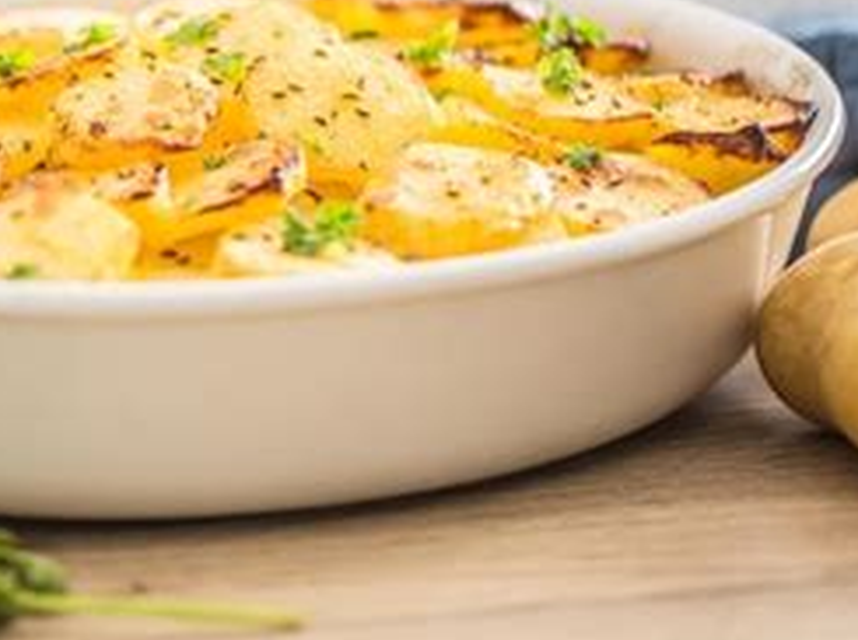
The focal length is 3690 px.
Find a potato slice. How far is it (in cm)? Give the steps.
Position in the image: (323, 92)
Opposite edges: (225, 26), (404, 145)
Apparent size = sqrt((404 - 225)^2 + (145 - 26)^2) = 215 px
True size: about 5.6 cm
Depth = focal length * true size / apparent size = 3690 * 5.6 / 215 = 96.1 cm
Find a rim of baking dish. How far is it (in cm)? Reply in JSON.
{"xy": [190, 295], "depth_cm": 84.3}
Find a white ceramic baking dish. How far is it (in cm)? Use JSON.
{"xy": [204, 340], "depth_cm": 85.3}
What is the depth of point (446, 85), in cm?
100.3
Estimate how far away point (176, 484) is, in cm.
87.9
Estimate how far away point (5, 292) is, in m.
0.85
